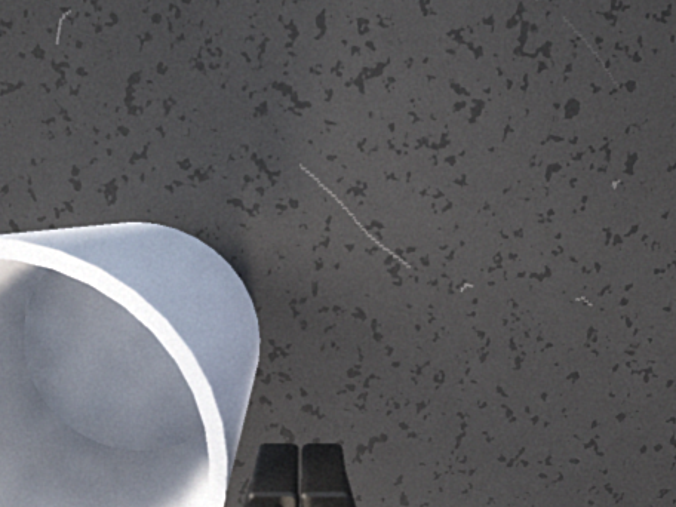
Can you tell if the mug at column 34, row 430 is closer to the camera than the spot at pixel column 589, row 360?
yes

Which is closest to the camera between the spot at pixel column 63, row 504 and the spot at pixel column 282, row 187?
the spot at pixel column 63, row 504

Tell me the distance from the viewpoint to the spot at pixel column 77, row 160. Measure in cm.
16.1 cm

